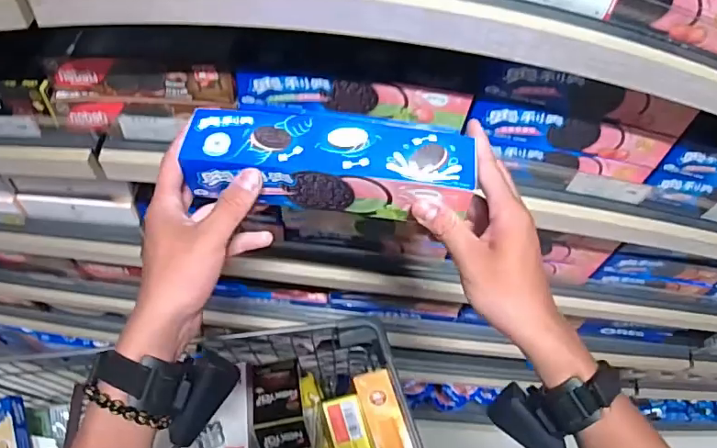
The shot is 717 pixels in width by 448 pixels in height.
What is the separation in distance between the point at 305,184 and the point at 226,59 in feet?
0.542

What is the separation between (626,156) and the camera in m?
0.522

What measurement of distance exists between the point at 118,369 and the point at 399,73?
32.5 cm

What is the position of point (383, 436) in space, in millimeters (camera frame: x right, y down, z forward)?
(33, 285, 722)

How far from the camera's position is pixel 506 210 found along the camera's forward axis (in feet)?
1.232

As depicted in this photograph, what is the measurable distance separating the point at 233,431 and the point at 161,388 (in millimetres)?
429

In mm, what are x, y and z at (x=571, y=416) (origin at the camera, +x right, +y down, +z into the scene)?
(143, 126, 344)

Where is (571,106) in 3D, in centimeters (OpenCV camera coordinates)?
(18.9, -10.9, 47.6)

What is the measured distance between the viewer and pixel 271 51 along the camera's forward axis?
1.536 feet

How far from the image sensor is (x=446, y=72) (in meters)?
0.479

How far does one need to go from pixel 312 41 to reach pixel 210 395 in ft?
0.956

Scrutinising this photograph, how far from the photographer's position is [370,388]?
749 millimetres

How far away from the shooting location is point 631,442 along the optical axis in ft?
1.078

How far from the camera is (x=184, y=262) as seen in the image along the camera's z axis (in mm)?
352

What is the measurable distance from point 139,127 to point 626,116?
474mm

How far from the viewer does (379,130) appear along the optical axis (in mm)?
401

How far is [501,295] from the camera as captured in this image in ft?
1.187
